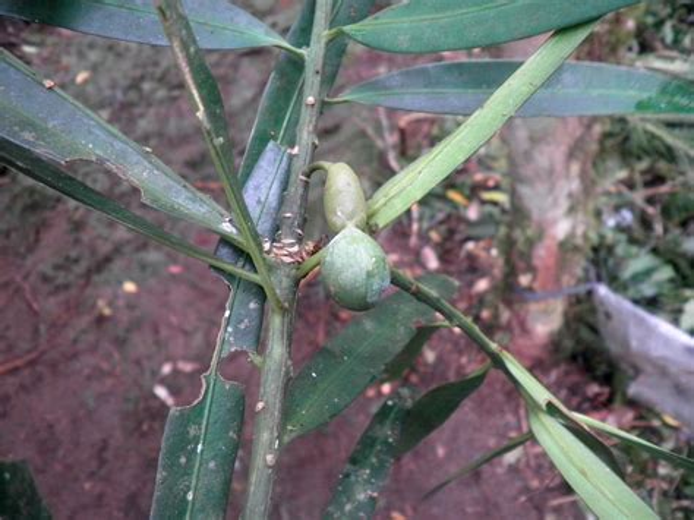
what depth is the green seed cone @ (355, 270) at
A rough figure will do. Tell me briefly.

Close to 30 cm.

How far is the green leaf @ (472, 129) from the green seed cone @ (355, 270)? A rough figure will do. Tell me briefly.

Straight line: 5 cm.

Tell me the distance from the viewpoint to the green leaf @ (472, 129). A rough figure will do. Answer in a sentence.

It's 32 cm away.

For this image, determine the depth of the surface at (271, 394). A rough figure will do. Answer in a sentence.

I'd say 33 cm.

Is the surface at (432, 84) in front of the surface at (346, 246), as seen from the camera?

no

